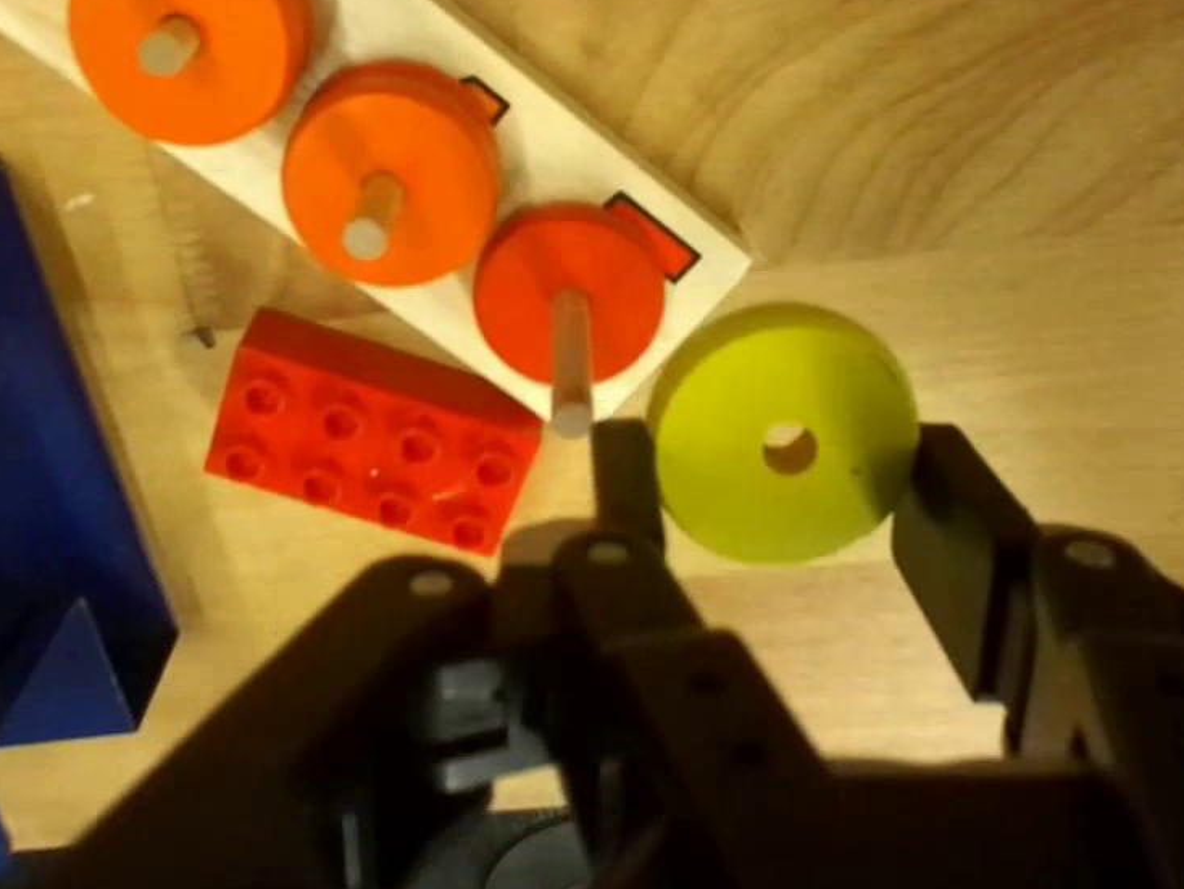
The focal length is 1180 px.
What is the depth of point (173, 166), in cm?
23.7
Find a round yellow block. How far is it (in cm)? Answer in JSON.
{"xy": [779, 375], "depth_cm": 16.1}
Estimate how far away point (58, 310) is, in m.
0.251
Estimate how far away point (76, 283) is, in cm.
24.8
